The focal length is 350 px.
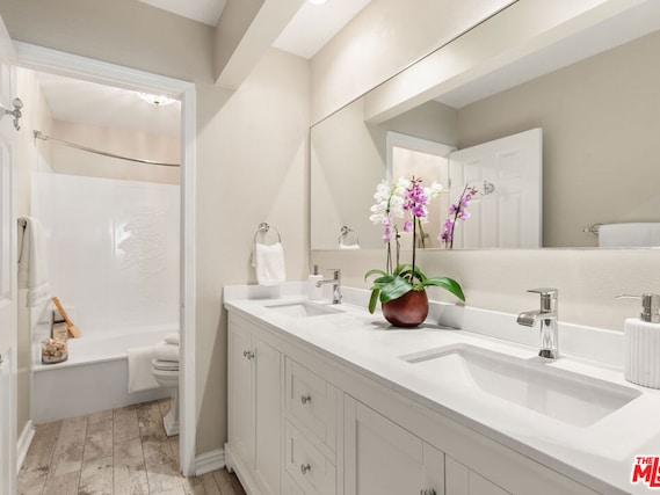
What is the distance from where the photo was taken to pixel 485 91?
124 cm

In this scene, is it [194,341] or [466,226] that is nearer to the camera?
[466,226]

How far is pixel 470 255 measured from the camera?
1.30 meters

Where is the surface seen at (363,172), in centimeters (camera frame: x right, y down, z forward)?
(17, -40, 184)

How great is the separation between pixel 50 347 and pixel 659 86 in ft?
10.9

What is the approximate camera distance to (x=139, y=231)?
327cm

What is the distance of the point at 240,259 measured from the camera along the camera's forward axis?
76.6 inches

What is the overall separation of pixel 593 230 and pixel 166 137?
3712 millimetres

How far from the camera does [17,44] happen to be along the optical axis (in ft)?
4.57

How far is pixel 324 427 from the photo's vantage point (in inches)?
40.5

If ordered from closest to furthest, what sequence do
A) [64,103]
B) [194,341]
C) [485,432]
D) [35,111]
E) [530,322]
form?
1. [485,432]
2. [530,322]
3. [194,341]
4. [35,111]
5. [64,103]

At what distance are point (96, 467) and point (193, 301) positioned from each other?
3.32ft

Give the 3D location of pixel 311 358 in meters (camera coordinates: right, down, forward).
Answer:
(-0.06, 0.35, 1.08)

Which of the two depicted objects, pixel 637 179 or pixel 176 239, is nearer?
pixel 637 179

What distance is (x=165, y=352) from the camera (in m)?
2.17

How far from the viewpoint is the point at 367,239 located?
1801 mm

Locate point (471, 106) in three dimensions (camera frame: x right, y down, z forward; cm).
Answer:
(51, -51, 128)

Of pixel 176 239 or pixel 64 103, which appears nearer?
pixel 64 103

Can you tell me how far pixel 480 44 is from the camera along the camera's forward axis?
123cm

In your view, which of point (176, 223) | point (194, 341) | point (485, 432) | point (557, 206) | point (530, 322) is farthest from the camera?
point (176, 223)

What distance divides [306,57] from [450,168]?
139cm

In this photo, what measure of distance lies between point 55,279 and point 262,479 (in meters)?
2.66

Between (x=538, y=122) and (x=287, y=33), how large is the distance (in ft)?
4.85
